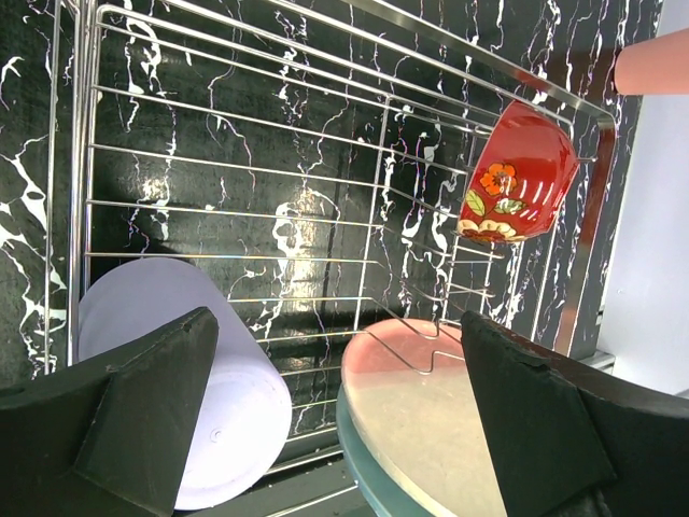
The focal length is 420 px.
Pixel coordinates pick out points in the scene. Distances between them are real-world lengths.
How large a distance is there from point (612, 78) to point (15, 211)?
2.168 feet

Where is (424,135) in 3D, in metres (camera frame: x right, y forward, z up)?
(0.072, 0.385, 0.117)

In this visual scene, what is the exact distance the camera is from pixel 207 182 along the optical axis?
0.283m

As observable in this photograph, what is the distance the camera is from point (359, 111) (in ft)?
1.113

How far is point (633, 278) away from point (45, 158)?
825 mm

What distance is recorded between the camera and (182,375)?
0.379 feet

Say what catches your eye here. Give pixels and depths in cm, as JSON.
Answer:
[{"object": "lavender cup", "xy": [245, 409], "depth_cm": 15.6}]

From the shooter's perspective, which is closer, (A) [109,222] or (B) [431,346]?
(A) [109,222]

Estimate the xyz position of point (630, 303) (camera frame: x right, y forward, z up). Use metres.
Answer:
(0.494, 0.722, -0.071)

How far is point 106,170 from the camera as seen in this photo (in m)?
0.248

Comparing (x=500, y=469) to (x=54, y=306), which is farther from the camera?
(x=54, y=306)

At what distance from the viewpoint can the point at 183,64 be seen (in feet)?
0.851

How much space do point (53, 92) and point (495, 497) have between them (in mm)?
344

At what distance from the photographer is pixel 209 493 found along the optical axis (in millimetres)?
155

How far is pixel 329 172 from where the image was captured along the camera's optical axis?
33.6 cm

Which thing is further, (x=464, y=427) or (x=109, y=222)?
(x=464, y=427)

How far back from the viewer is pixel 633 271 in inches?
28.12

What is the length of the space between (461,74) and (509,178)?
12.7cm
